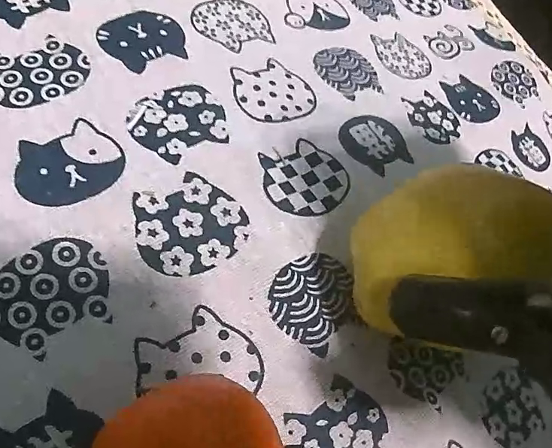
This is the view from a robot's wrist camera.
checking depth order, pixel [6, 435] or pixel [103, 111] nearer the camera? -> That's pixel [6, 435].
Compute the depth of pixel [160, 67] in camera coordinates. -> Depth: 7.3 inches.
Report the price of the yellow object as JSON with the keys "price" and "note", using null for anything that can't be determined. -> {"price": null, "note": "The photo doesn't show what the yellow object cost, so I can't tell."}
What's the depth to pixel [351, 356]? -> I'd say 6.2 inches.
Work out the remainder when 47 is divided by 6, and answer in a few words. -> The remainder is 5
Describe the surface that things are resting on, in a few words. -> A pale cloth with dark cat-head prints
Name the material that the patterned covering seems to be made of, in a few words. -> Woven fabric, perhaps cotton or linen
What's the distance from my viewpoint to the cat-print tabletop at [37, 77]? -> Roughly 6.3 inches.
